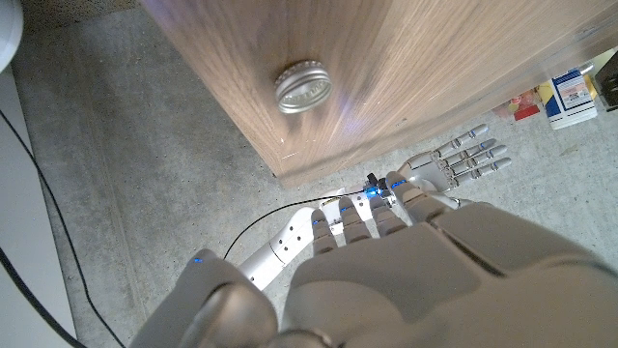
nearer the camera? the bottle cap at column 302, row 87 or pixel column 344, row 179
The bottle cap at column 302, row 87.
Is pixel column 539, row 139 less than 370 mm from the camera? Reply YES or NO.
NO.
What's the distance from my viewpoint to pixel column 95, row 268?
823 mm.
